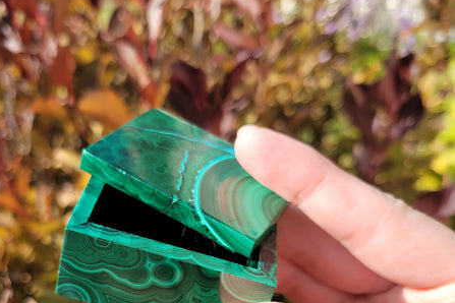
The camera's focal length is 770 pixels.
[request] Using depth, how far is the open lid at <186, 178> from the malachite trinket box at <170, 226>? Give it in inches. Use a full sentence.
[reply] The distance of the open lid at <186, 178> from the malachite trinket box at <170, 226> is about 0.6 inches.
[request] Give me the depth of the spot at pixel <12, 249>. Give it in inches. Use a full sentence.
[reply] The depth at the spot at pixel <12, 249> is 9.5 inches.
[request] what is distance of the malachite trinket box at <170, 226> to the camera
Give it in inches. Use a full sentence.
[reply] The malachite trinket box at <170, 226> has a depth from the camera of 7.8 inches.
